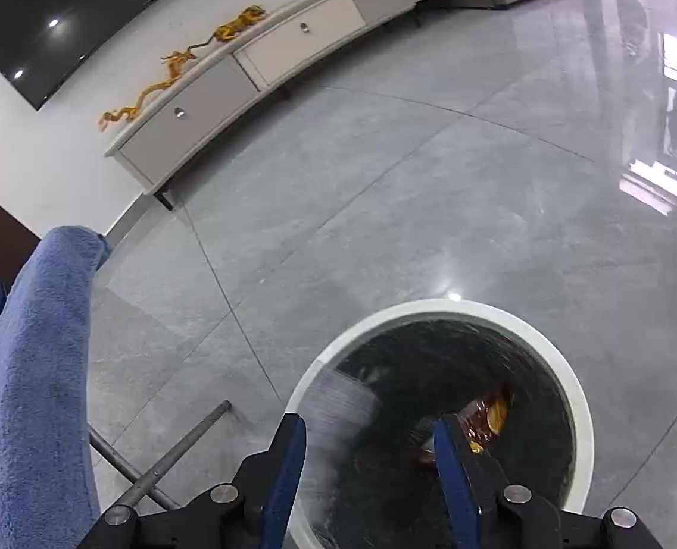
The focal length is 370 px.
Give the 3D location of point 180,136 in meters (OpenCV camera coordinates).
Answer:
(-0.656, -0.589, 1.353)

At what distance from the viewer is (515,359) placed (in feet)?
0.894

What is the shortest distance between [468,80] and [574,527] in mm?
1240

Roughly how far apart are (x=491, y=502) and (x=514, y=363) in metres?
0.243

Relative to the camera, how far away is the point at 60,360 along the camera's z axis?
0.246 metres

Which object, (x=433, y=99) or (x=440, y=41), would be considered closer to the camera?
(x=433, y=99)

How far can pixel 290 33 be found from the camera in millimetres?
1339

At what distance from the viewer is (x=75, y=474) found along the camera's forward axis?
182 mm

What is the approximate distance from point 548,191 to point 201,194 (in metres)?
1.233

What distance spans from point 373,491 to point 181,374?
654 millimetres

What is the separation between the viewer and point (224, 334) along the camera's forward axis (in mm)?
819

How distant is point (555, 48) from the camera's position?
38.07 inches

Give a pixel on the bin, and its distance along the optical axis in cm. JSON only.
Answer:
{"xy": [580, 400], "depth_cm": 19.3}

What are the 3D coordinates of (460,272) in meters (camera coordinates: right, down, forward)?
(0.211, -0.007, 0.615)

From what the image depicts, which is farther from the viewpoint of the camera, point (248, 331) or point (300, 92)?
point (300, 92)

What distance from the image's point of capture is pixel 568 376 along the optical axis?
0.207 m

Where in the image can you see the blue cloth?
[35,400]

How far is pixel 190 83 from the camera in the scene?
125.9 centimetres

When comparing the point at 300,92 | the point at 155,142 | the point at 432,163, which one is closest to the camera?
the point at 432,163
